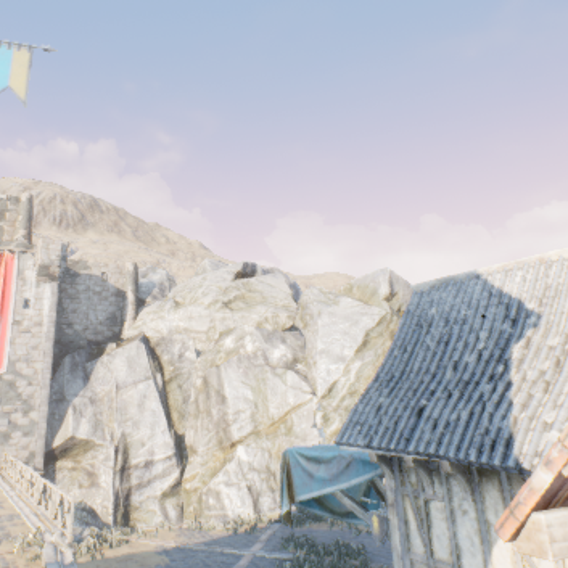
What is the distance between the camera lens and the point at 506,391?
8161 mm

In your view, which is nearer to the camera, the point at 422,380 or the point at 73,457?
the point at 422,380

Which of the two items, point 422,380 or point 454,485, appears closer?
point 454,485

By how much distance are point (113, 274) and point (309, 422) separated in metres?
19.1

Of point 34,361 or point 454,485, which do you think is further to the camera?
point 34,361

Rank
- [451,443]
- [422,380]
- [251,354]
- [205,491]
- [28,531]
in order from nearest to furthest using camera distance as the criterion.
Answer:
[451,443] < [422,380] < [28,531] < [205,491] < [251,354]

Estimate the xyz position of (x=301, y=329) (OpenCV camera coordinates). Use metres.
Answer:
(0.96, 2.92, 36.75)

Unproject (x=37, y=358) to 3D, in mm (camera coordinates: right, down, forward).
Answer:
(-16138, 4812, 32352)

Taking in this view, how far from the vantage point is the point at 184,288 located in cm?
4203

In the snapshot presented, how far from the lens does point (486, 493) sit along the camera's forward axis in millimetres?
7919

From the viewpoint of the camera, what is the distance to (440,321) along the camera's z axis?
10344 mm

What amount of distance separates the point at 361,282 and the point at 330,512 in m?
25.6

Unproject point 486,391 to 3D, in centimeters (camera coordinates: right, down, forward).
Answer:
(286, 150, 831)

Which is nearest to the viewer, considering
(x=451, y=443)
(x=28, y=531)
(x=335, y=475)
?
(x=451, y=443)

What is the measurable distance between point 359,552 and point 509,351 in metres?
9.64

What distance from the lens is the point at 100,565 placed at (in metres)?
14.2

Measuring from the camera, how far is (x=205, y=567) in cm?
1442

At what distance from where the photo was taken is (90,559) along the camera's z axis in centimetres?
1471

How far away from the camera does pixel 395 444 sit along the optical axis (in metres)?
8.65

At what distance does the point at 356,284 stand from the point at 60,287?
71.2 feet

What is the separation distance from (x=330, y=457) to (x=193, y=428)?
24.8m

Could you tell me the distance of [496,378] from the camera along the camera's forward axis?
8442mm

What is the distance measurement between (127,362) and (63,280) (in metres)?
7.96
